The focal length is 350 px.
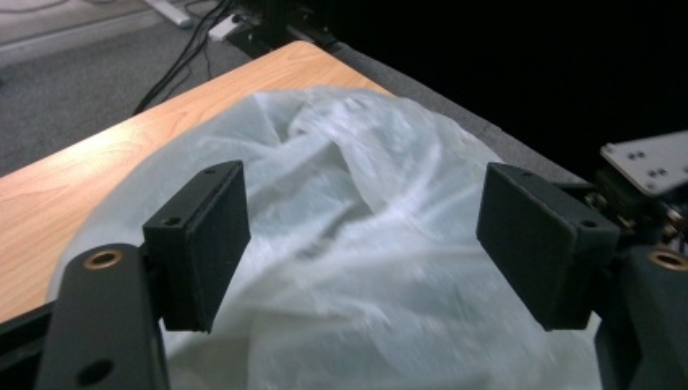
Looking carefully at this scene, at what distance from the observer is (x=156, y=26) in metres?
1.555

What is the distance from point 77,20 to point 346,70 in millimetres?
1515

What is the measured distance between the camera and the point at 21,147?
1.060 metres

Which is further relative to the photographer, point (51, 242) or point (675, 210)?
point (51, 242)

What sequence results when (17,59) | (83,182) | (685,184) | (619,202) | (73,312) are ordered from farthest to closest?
(17,59)
(83,182)
(619,202)
(685,184)
(73,312)

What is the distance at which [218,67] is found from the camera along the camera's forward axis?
1.478m

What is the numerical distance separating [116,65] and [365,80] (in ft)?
4.101

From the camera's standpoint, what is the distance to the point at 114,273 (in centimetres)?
6.5

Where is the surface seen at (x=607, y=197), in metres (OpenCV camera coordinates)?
(0.224, 0.002, 0.297)

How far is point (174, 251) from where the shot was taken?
0.072 m

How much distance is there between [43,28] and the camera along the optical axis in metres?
1.380

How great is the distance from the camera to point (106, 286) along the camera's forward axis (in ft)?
0.205

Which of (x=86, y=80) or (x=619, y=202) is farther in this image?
(x=86, y=80)

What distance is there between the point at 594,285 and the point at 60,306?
0.329 feet

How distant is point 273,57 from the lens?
55.4 centimetres

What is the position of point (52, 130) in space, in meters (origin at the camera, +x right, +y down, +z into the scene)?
(-0.930, -0.205, 1.115)

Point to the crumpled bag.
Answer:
(365, 147)

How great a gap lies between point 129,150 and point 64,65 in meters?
1.280
